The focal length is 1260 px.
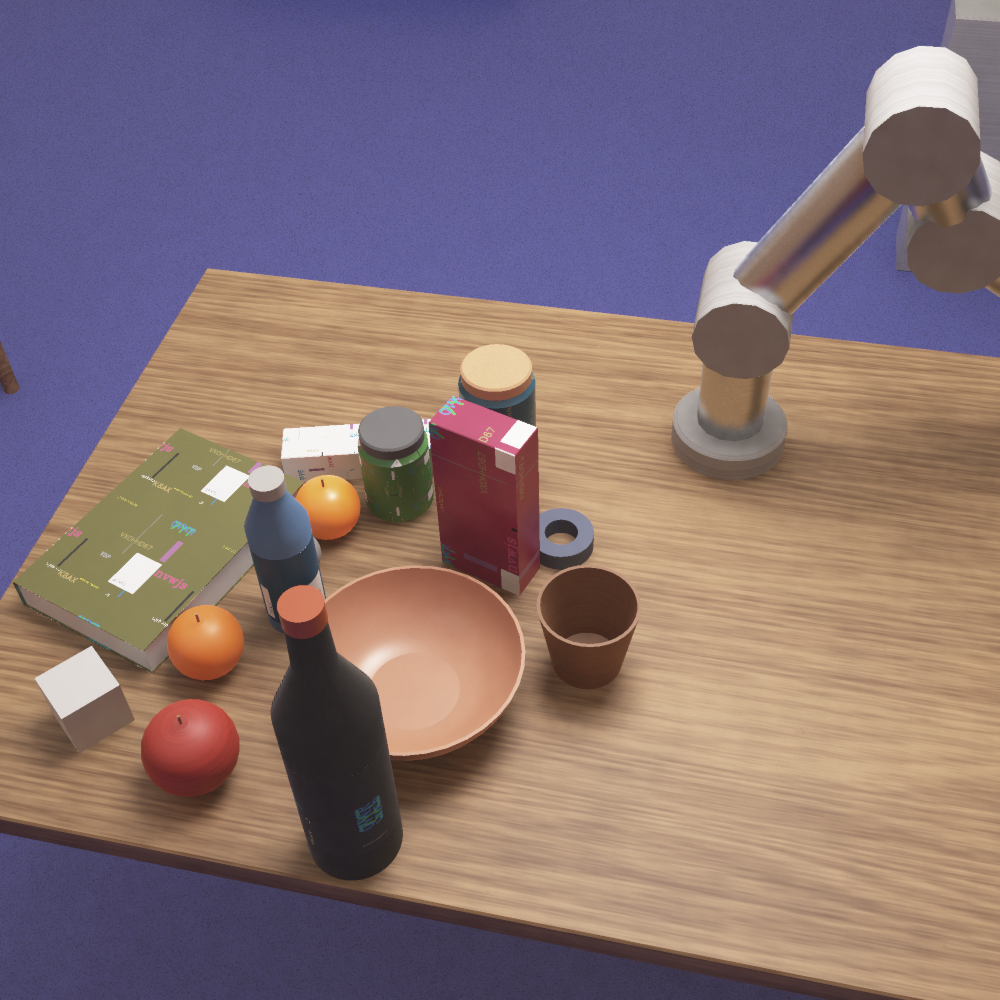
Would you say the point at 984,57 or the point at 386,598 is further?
the point at 984,57

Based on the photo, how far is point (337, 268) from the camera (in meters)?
2.540

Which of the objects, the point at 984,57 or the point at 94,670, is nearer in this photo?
the point at 94,670

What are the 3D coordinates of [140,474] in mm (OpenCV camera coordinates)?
(-359, -25, 1256)

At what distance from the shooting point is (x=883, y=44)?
10.156ft

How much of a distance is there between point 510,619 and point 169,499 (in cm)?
37.4

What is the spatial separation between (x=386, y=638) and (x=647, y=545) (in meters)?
0.270

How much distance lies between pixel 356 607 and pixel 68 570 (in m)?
0.278

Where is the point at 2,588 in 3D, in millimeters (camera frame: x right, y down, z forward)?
(-787, 140, 1992)

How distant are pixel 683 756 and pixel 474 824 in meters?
0.184

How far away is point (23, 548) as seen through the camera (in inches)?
80.65

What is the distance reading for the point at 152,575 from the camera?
1.165 m

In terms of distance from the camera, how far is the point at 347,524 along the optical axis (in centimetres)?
120.8

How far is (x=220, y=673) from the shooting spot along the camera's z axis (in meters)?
1.102

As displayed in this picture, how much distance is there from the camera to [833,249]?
3.530 ft

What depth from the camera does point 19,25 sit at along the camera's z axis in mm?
3316

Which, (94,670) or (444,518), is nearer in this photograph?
(94,670)

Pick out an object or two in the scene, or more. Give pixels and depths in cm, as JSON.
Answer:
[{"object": "jar", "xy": [395, 464], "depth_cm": 118.4}, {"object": "cube", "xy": [85, 699], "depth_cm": 105.0}]
